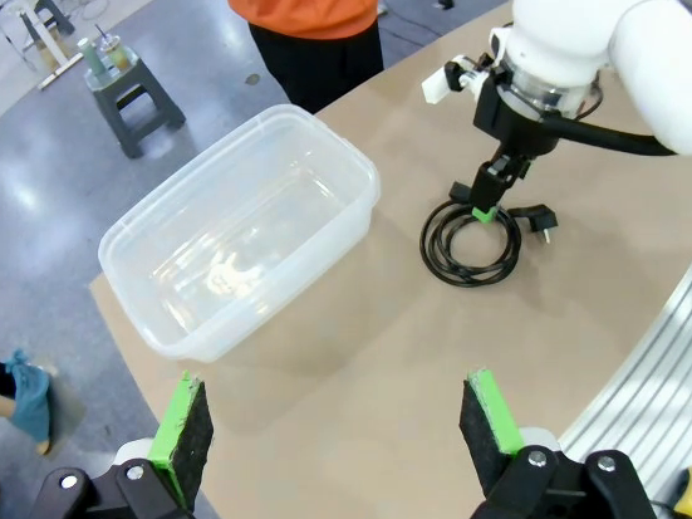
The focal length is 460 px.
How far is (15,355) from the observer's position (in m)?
1.391

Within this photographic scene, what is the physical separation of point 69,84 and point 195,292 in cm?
267.7

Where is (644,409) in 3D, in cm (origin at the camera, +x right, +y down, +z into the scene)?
(47.2, 23.2, 58.2)

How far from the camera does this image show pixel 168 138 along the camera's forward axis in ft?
6.618

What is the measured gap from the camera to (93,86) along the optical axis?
163.8cm

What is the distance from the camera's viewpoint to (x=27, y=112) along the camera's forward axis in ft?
7.797

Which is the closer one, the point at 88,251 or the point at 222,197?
the point at 222,197

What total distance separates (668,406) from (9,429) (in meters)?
2.142

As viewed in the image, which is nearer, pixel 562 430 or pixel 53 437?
pixel 562 430

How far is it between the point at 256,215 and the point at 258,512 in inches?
15.74

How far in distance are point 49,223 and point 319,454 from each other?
2022 mm

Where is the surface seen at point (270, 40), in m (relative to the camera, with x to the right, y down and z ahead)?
(-0.146, -0.428, 0.813)

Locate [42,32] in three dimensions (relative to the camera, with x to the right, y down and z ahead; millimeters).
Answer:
(-1923, -1460, 2178)

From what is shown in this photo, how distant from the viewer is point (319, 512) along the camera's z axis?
0.462 m

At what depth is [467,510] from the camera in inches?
17.45

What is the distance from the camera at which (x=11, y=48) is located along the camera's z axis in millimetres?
2941

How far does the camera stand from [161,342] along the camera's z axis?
1.526 feet

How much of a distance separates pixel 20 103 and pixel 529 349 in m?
3.348

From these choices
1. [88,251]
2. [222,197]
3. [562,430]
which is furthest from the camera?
[88,251]

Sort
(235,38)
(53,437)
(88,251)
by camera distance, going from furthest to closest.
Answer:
(235,38) → (88,251) → (53,437)

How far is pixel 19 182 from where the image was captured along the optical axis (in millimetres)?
2067

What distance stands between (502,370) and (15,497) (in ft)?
6.132
